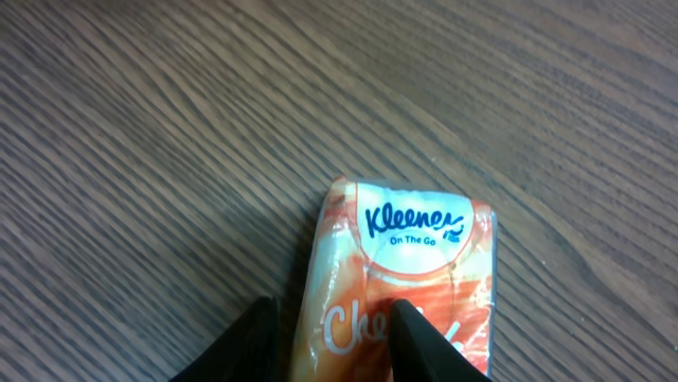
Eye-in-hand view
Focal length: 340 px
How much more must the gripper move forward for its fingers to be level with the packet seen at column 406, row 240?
1.0 centimetres
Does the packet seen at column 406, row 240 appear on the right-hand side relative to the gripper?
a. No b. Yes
b
